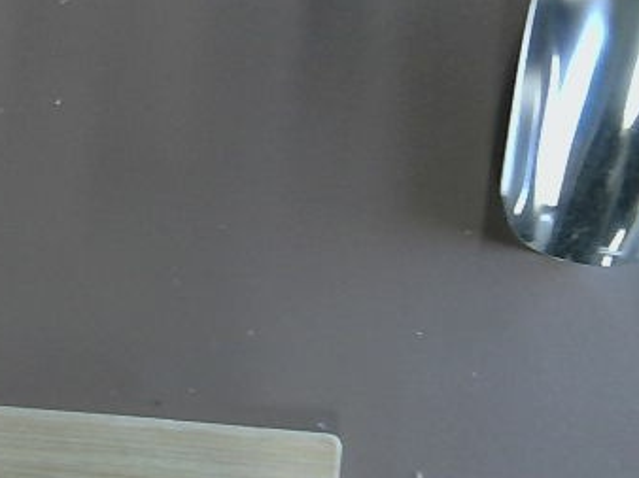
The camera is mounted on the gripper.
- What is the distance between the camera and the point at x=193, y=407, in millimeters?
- The depth is 345 mm.
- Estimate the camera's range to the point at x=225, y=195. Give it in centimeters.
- I'd say 35.2 cm.
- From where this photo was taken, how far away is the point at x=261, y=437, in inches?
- 13.0 in.
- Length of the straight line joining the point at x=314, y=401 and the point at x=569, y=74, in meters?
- Around 0.159 m.
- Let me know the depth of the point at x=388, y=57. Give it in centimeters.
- Approximately 36.0 cm.
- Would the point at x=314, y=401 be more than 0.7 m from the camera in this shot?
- No
